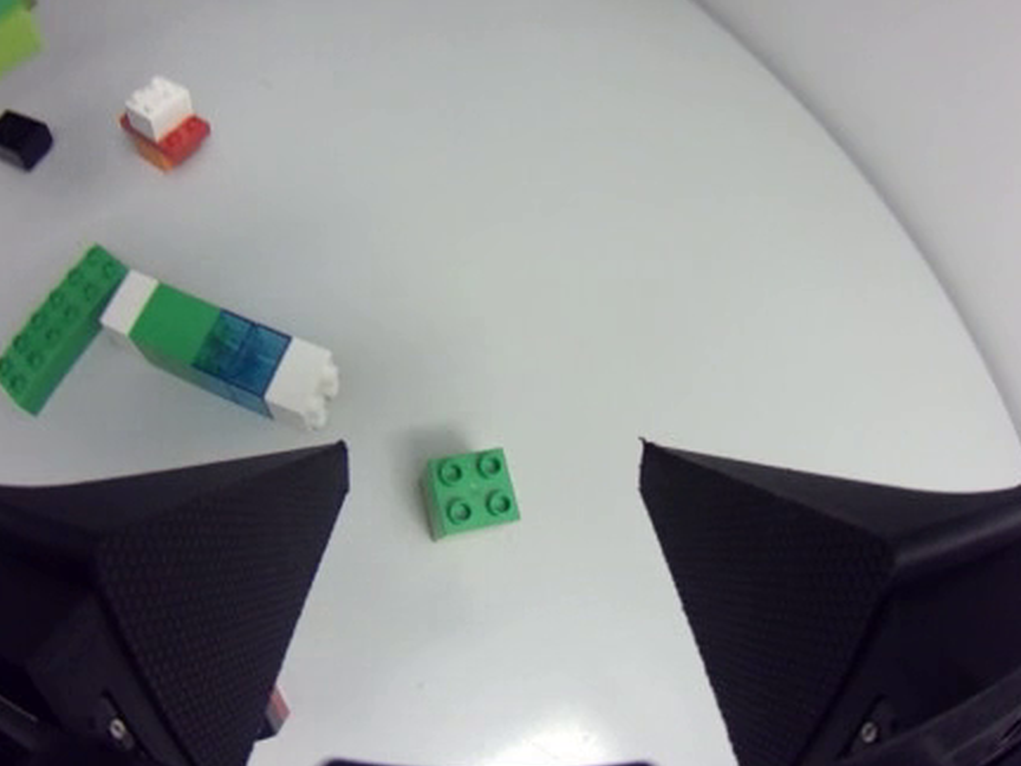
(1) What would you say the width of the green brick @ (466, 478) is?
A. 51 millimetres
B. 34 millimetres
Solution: B
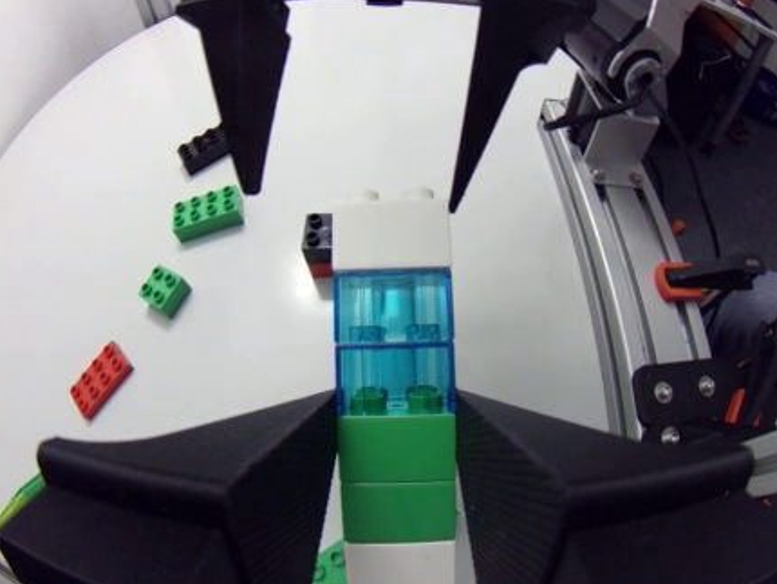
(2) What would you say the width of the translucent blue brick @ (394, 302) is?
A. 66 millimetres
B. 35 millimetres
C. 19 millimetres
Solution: C
